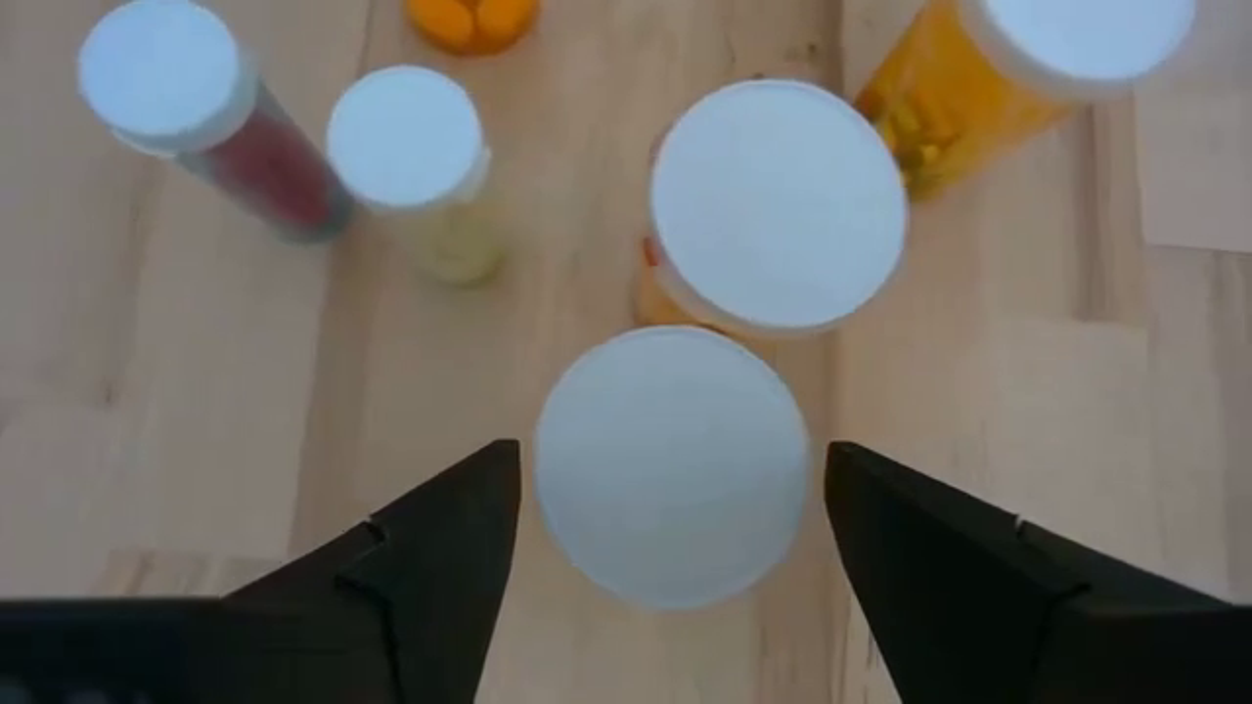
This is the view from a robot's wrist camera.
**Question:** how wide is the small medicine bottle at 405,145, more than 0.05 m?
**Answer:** No

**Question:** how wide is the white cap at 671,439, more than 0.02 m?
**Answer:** Yes

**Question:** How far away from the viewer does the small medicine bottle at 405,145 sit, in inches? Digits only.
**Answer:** 4.3

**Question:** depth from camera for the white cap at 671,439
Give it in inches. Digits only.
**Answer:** 4.0

